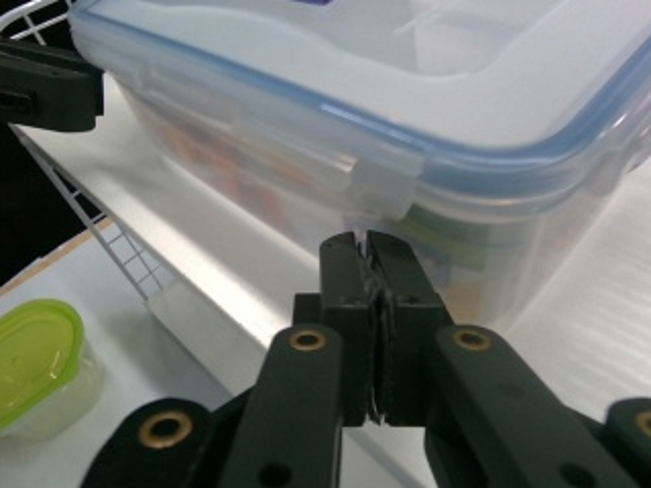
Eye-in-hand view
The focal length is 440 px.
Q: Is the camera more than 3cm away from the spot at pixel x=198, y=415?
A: Yes
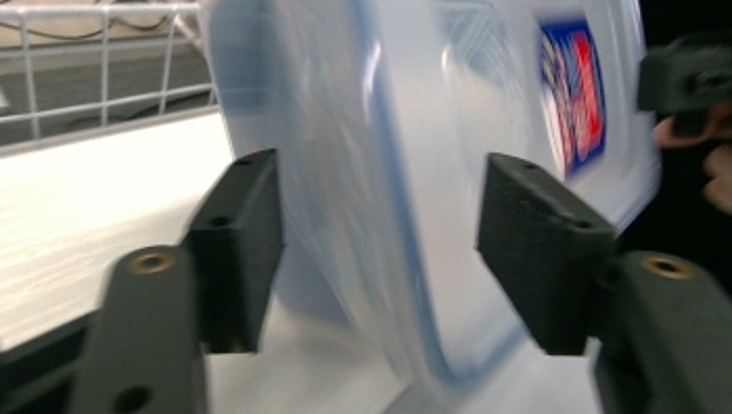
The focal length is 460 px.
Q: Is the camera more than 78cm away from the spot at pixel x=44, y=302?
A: No
